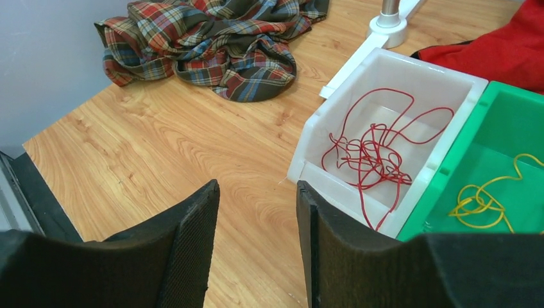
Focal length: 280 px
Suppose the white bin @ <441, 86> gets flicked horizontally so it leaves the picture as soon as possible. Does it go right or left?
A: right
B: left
A
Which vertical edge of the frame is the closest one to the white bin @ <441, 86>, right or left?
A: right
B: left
A
